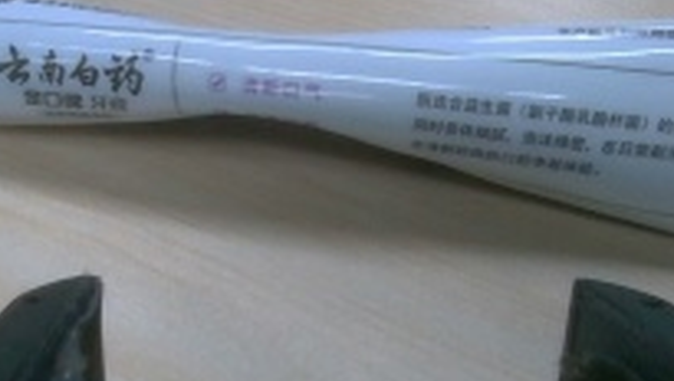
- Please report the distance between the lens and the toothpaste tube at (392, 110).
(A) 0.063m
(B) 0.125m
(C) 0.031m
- (B)
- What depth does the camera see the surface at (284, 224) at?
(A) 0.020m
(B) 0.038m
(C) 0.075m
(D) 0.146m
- (D)
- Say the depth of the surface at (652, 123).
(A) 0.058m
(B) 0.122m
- (B)
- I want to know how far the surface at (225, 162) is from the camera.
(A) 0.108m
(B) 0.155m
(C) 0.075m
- (B)
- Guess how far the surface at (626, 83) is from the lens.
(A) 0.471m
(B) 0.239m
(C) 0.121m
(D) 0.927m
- (C)
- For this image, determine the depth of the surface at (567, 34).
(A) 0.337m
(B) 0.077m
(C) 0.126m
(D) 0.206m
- (C)
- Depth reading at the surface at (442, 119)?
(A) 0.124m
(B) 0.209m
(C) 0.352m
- (A)
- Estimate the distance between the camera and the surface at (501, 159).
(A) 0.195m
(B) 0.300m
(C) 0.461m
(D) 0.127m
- (D)
